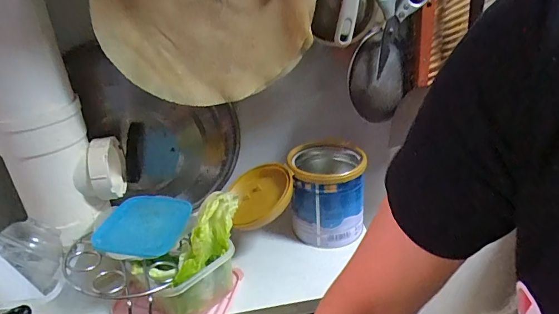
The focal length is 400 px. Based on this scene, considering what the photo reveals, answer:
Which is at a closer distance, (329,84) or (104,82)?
(104,82)

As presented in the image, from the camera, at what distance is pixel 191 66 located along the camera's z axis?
0.537 meters

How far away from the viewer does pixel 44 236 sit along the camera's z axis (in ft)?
1.739

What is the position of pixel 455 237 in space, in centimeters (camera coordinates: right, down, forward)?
(11.9, 5.4, 27.0)

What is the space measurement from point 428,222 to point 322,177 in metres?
0.341

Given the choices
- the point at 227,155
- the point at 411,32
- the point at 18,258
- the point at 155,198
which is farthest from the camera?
the point at 227,155

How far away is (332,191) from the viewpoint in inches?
24.42

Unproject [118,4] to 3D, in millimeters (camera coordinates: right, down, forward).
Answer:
(-191, -182, 475)

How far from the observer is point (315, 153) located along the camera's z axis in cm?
72.2

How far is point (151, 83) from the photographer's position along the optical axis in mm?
518

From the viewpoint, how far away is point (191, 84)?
0.540 metres

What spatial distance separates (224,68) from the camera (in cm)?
55.2

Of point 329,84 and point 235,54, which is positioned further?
point 329,84

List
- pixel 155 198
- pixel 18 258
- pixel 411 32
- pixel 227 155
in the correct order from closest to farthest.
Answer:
pixel 18 258, pixel 411 32, pixel 155 198, pixel 227 155

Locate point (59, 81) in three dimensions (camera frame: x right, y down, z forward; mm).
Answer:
(-285, -98, 517)

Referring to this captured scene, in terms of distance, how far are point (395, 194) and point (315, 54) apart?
1.398ft

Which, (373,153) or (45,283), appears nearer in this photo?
(45,283)

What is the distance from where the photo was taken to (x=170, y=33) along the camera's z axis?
0.497 m

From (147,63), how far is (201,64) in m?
0.069

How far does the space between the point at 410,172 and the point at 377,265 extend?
0.078 meters

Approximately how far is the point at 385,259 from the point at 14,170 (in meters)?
0.500

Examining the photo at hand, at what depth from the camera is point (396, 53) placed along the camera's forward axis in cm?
59.5

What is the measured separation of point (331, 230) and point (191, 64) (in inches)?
13.48
